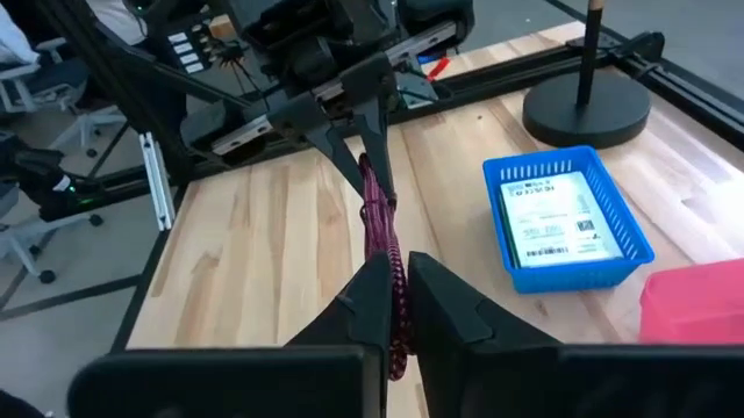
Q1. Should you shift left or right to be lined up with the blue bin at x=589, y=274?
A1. right

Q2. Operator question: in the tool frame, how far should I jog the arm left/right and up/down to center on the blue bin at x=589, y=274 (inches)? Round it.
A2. right: 7 in; down: 4 in

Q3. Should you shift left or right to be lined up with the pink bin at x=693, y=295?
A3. right

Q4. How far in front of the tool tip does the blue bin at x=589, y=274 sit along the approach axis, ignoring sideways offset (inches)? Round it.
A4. 7 in

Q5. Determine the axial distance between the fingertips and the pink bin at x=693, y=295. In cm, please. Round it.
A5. 15 cm

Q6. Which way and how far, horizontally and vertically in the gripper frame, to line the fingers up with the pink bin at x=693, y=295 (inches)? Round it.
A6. right: 9 in; down: 4 in

